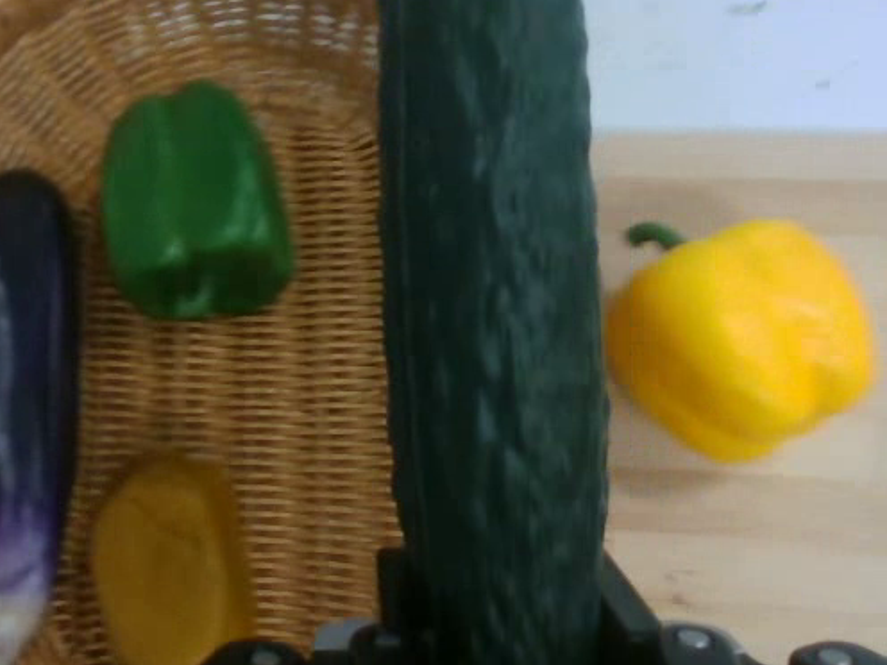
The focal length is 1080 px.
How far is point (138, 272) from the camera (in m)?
0.406
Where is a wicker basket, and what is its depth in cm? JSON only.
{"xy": [276, 394], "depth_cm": 42.8}
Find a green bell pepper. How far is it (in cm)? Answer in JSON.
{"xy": [197, 235], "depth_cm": 39.9}
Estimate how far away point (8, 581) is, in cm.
39.8
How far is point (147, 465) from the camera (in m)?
0.395
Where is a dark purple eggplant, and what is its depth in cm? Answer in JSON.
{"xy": [25, 283], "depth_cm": 41.1}
